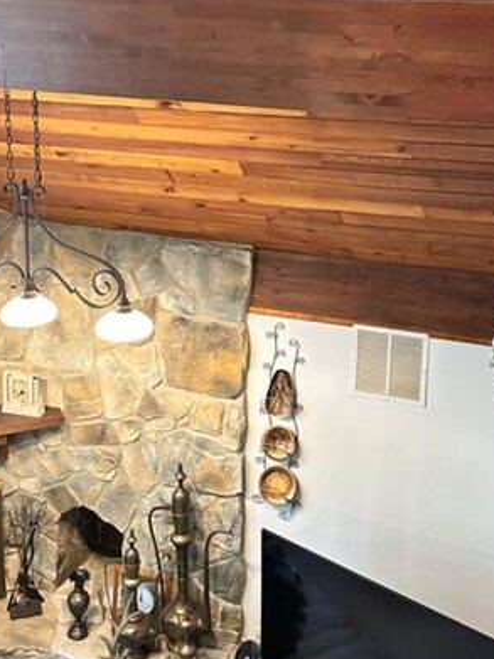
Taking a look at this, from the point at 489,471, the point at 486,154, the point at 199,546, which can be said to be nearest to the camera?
the point at 486,154

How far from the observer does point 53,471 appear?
5.39 metres

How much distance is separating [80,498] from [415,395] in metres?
1.94

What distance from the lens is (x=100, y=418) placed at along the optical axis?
5258 millimetres

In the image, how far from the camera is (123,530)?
17.5 ft

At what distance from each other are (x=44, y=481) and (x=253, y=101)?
10.7 ft

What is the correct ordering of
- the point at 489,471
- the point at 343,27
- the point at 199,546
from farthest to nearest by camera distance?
the point at 199,546, the point at 489,471, the point at 343,27

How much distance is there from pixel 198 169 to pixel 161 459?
182 cm

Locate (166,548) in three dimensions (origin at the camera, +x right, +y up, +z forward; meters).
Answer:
(-0.41, -1.09, 5.28)

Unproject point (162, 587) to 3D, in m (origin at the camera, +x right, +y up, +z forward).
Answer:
(-0.42, -1.26, 5.17)

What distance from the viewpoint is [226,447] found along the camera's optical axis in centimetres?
495

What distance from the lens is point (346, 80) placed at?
256 cm

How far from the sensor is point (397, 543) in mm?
4644

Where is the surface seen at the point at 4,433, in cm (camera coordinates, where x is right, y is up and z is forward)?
(-123, -52, 522)

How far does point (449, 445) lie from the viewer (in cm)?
442

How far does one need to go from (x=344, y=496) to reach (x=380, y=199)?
63.5 inches

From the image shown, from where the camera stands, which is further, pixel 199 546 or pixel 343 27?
pixel 199 546

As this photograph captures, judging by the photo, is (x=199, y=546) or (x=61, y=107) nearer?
(x=61, y=107)

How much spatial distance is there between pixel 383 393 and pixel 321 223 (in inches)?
34.0

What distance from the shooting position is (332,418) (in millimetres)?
4683

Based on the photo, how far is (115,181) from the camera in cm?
424

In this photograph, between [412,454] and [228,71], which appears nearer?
[228,71]

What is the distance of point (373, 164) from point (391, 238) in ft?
2.26
